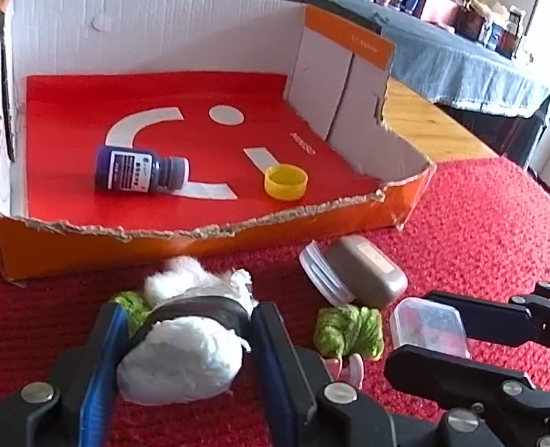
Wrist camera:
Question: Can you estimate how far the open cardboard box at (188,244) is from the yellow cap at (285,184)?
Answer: 12.7 cm

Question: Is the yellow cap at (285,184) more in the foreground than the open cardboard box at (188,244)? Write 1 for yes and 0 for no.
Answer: 0

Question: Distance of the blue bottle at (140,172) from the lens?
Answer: 24.4 cm

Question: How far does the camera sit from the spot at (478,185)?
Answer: 42.9 cm

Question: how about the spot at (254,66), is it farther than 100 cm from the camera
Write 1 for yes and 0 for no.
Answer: 0

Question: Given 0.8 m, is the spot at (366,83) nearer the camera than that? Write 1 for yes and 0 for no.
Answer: 1

